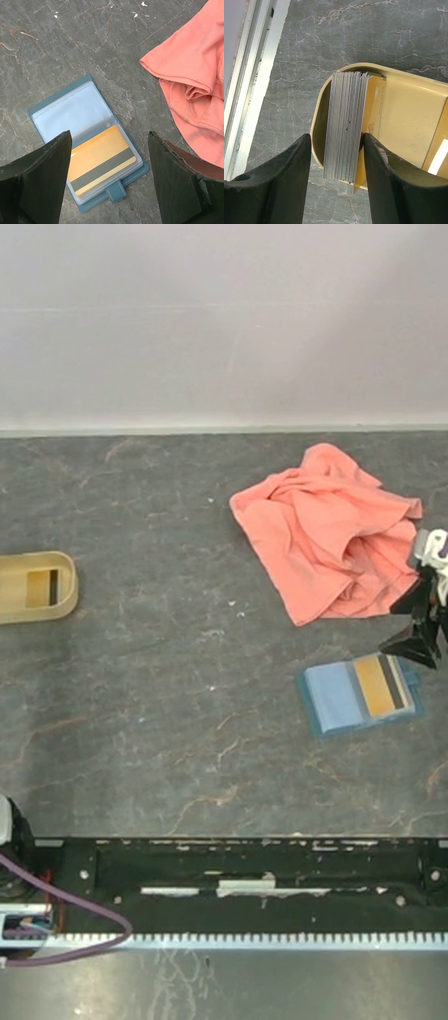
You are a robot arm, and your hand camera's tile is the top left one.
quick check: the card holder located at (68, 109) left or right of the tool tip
left
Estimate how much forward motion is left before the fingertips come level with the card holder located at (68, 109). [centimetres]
9.4 centimetres
